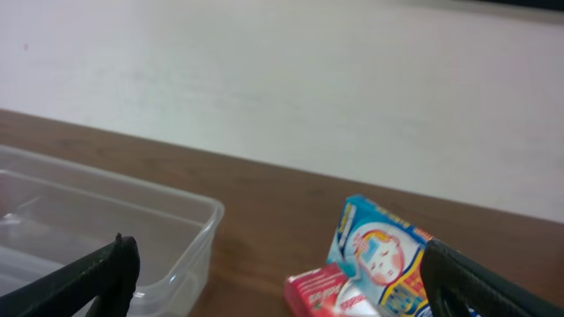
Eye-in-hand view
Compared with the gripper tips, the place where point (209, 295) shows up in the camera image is lower.
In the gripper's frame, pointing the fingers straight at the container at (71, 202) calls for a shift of 10.3 inches to the left and 5.0 inches down.
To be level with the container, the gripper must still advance 8.8 inches.
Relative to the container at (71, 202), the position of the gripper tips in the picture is lower.
